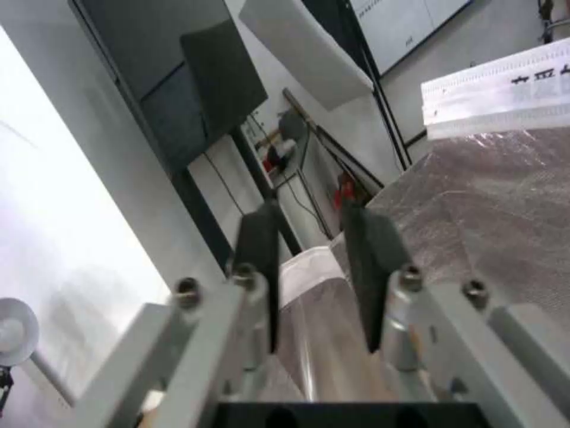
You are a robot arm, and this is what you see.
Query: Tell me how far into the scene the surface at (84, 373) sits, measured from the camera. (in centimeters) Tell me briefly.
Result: The distance from the camera to the surface at (84, 373) is 92.2 cm.
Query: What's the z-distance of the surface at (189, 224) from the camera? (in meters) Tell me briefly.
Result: In camera coordinates, the surface at (189, 224) has a depth of 0.900 m.
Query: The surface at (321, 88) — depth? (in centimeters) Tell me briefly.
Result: The surface at (321, 88) sits 177.7 cm from the camera.
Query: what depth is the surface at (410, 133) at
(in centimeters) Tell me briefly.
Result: Measured from the camera, the surface at (410, 133) is 300.5 cm away.
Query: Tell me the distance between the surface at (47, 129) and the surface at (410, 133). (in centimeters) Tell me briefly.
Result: The surface at (47, 129) and the surface at (410, 133) are 302.2 cm apart.
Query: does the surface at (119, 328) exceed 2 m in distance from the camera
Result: No
